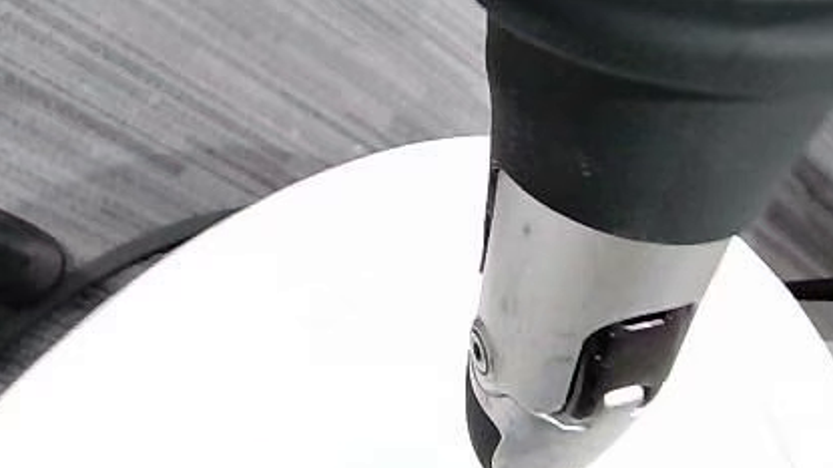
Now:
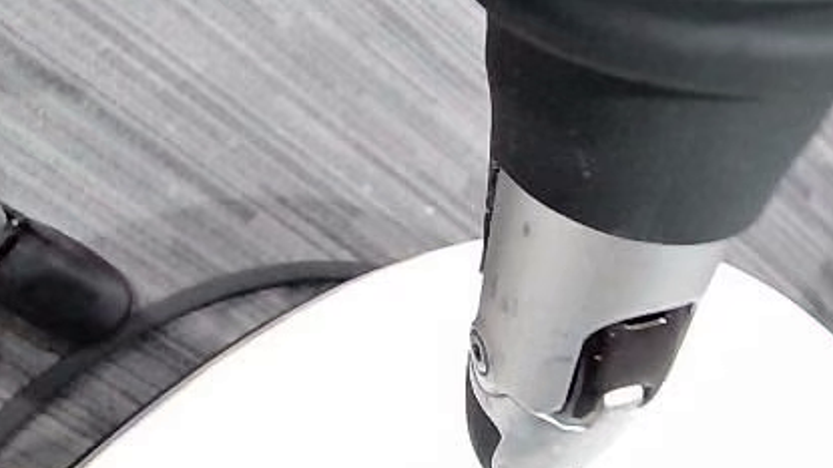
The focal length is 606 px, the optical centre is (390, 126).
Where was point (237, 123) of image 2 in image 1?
[156, 79]
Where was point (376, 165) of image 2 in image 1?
[302, 110]
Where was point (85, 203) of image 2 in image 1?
[4, 171]
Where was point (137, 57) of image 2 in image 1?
[41, 19]
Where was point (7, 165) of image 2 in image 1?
out of view
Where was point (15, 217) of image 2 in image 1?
out of view
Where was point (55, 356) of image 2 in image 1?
out of view
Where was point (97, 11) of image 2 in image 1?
out of view
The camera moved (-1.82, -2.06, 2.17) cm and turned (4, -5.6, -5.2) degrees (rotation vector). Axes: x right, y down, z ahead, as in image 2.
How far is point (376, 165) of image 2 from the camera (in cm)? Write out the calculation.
Same point in image 1: (302, 110)
Lens distortion: small
Without the rotation = (302, 110) rotated by (-4, 5.6, 5.2) degrees = (362, 147)
Disparity in y = 147 - 165 = -18 px
Pixels from centre = 147 - 126 = 21 px
Depth = (focal length × move down - pixels from centre × move ahead) / disparity = (606 × (-2.06) - 21 × 2.17) / (-18) = (-1248.36 - 45.57) / (-18) = -1293.93 / (-18) = 71.9 cm
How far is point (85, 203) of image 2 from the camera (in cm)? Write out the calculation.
Same point in image 1: (4, 171)
Lens distortion: small
Without the rotation = (4, 171) rotated by (-4, 5.6, 5.2) degrees = (77, 179)
Disparity in y = 179 - 203 = -24 px
Pixels from centre = 179 - 126 = 53 px
Depth = (focal length × move down - pixels from centre × move ahead) / disparity = (606 × (-2.06) - 53 × 2.17) / (-24) = (-1248.36 - 115.01) / (-24) = -1363.37 / (-24) = 56.8 cm
